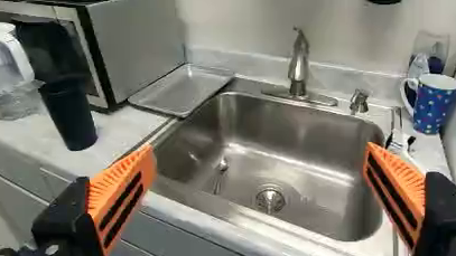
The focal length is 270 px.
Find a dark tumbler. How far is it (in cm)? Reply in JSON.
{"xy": [63, 96], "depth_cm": 57.9}
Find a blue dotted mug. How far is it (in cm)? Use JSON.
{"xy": [437, 91], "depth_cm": 63.3}
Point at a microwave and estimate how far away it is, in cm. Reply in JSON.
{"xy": [123, 43], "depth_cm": 77.6}
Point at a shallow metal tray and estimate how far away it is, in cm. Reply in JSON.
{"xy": [175, 95], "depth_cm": 86.6}
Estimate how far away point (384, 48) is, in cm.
79.1
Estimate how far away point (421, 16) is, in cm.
71.8
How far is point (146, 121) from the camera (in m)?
0.757
